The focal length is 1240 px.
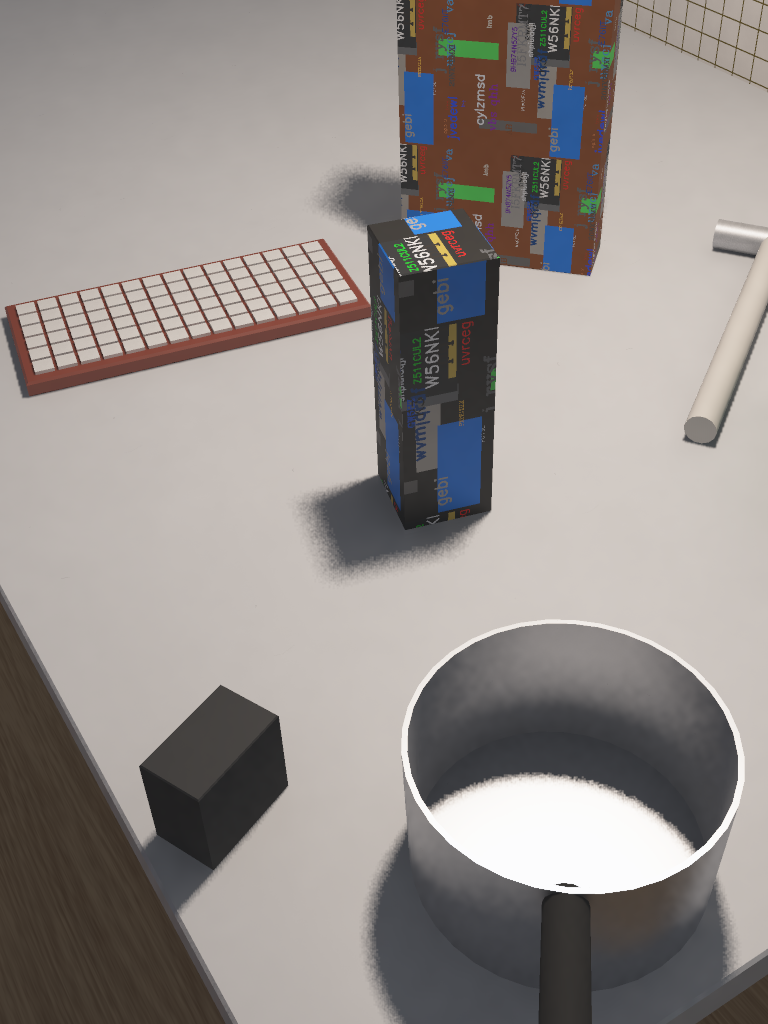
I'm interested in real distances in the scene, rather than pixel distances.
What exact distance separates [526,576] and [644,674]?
0.174m

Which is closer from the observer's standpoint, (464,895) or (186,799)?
(464,895)

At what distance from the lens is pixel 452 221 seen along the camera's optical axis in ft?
2.603

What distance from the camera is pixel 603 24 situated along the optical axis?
98.6 centimetres

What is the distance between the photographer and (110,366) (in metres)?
1.029

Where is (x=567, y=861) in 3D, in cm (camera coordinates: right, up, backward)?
(10.0, -19.0, -67.3)

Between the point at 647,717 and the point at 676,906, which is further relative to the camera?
the point at 647,717

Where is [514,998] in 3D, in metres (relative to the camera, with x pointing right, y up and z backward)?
(0.065, -0.244, -0.620)

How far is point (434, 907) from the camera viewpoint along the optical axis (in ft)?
2.096

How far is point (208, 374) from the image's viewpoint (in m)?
1.037

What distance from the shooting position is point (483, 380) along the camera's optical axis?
0.817 metres

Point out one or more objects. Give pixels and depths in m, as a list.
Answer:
- box (215, 776): 0.649 m
- keyboard (181, 315): 1.081 m

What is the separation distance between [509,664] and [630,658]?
67 millimetres

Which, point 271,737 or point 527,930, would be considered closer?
point 527,930

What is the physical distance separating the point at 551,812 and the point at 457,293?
0.316 m

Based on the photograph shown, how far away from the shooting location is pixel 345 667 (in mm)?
788

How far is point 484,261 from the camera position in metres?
0.757

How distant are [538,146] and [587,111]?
5.3 cm
